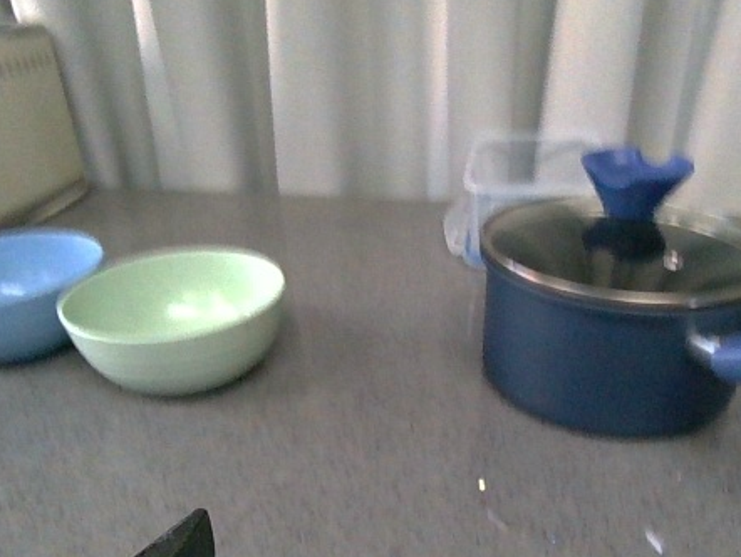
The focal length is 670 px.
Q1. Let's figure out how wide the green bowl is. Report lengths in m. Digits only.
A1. 0.12

